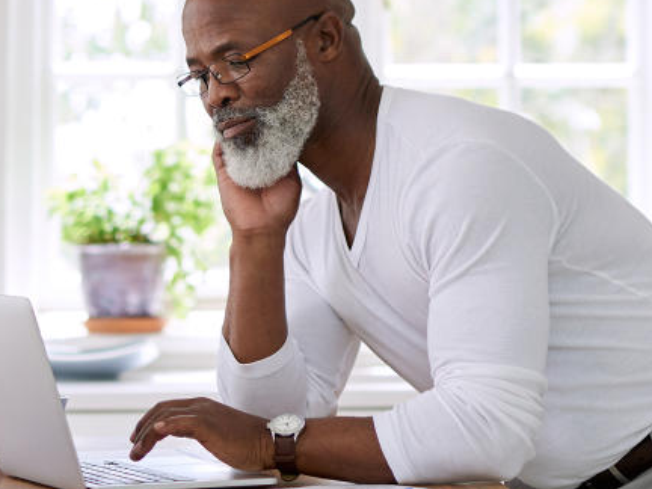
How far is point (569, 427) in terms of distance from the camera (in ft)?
5.28

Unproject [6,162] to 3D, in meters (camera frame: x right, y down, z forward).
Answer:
(-0.74, -0.19, 3.31)

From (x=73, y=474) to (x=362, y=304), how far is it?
494mm

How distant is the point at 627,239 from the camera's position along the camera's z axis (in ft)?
5.41

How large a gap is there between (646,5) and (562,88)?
28 cm

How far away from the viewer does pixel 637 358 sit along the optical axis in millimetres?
1622

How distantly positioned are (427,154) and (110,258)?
174 centimetres

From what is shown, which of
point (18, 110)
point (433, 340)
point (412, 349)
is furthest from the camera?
point (18, 110)

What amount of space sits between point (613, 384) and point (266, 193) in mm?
474

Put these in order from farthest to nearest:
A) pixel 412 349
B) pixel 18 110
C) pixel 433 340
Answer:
pixel 18 110 → pixel 412 349 → pixel 433 340

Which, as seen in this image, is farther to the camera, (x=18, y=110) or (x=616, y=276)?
(x=18, y=110)

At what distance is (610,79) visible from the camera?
137 inches

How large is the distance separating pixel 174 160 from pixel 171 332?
1.30 feet

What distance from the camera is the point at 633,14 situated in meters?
3.49

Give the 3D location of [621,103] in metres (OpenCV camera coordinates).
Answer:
(0.72, -0.34, 3.51)

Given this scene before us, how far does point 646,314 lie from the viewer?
5.37 feet

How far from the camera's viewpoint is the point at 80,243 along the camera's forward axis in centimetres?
323

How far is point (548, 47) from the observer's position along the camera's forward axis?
137 inches

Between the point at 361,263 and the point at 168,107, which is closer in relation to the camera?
the point at 361,263

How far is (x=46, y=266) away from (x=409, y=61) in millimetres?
1007

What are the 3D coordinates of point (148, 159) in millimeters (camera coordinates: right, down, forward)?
(-425, -204, 3423)

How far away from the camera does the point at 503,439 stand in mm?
1420

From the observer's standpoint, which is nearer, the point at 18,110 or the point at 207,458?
the point at 207,458
